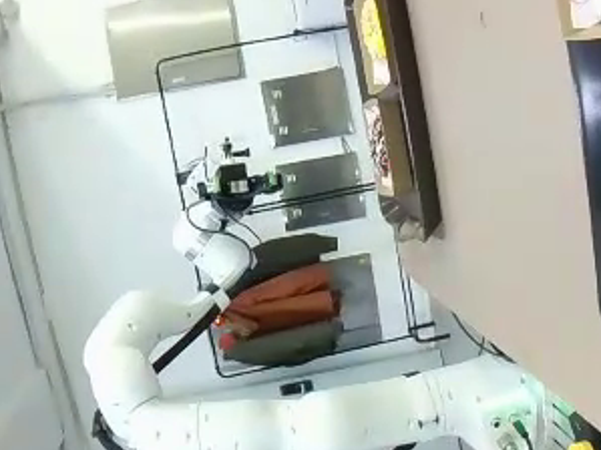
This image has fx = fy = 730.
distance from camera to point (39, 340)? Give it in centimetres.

402.9 centimetres

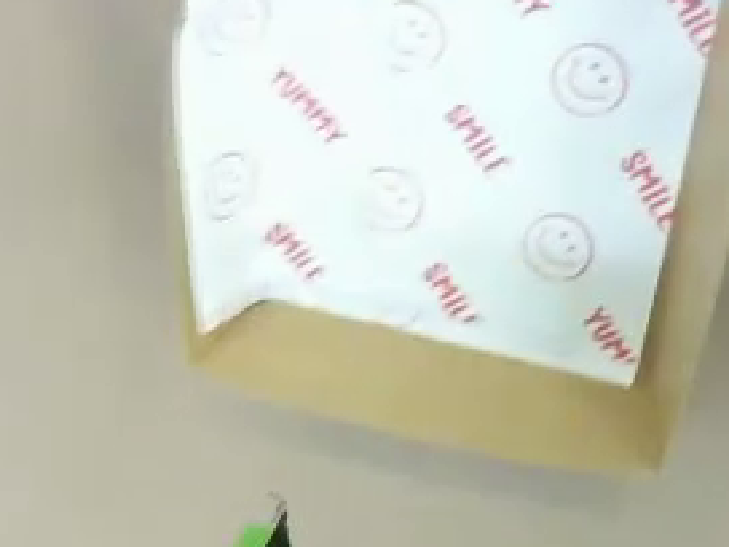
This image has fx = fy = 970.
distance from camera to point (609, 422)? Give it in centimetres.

23.8 centimetres

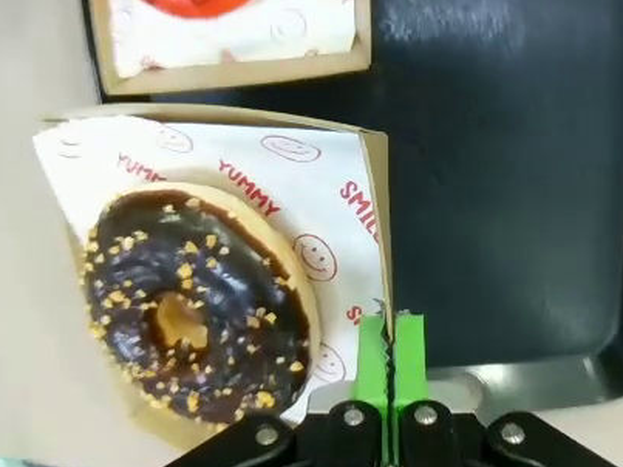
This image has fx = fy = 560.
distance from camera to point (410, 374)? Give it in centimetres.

12.1 centimetres

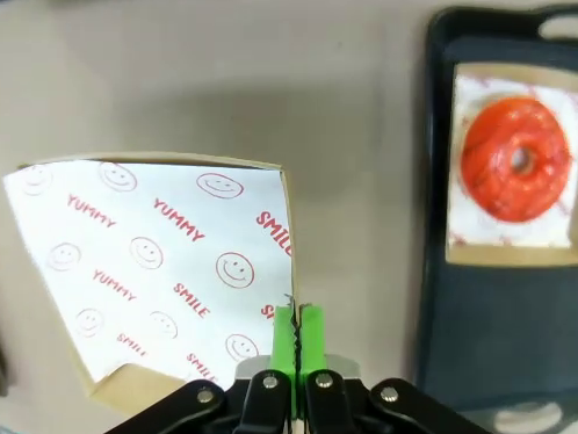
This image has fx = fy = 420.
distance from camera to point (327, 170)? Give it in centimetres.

32.9 centimetres

